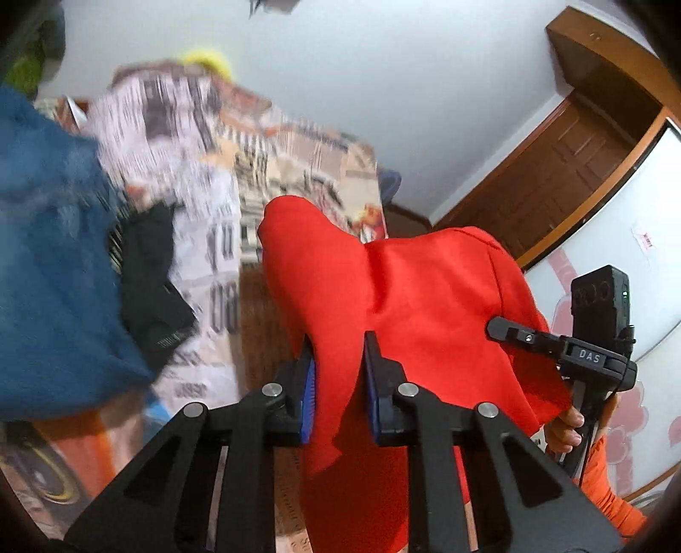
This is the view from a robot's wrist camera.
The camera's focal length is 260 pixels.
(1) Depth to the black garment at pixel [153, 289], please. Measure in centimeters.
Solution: Approximately 20.7 cm.
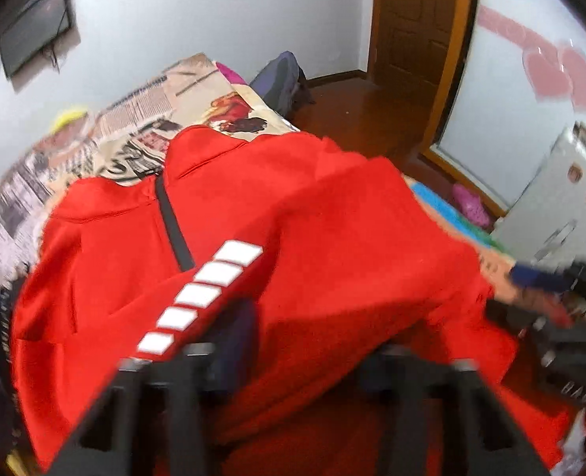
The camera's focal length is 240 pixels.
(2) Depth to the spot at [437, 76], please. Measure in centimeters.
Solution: Approximately 112.7 cm.
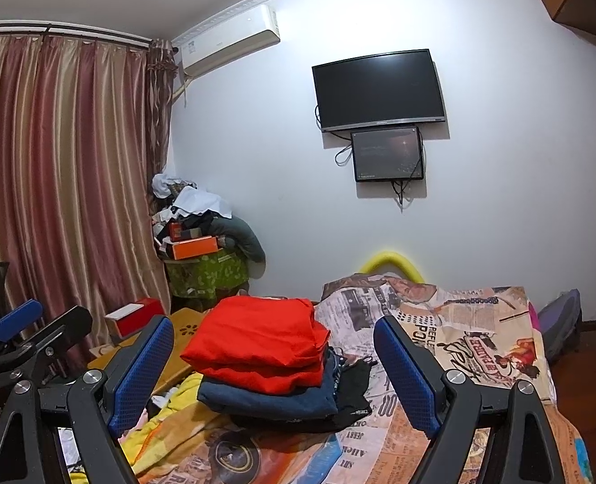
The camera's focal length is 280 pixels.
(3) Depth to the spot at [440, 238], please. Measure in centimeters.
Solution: Approximately 142.4 cm.
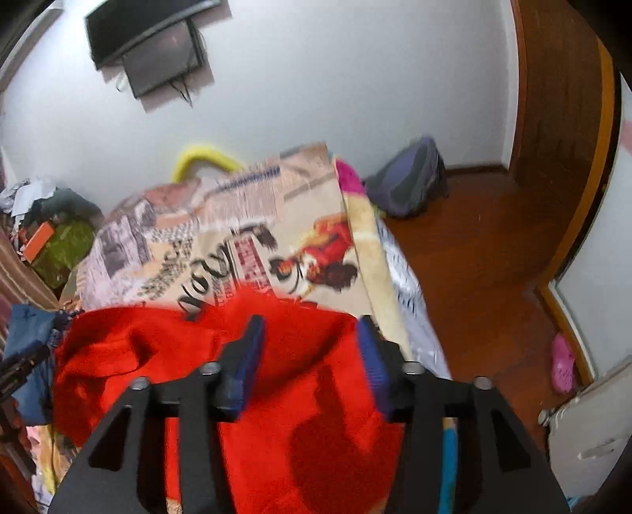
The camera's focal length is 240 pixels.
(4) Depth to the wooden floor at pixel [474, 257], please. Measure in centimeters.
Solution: Approximately 94.4 cm.
